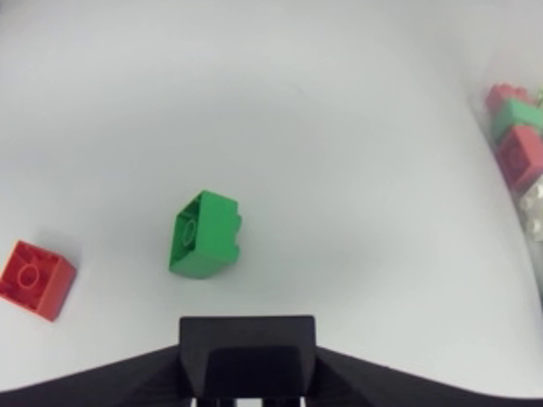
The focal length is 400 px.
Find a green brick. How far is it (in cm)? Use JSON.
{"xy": [205, 236], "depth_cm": 17.4}
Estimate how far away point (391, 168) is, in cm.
23.1
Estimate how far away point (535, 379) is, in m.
0.176
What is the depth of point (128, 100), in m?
0.253
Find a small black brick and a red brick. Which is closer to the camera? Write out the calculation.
Small black brick: at (247, 376), depth ≈ 9.4 cm
Red brick: at (34, 278), depth ≈ 18.5 cm
Comparison: 9.4 < 18.5
Closer to the camera: small black brick
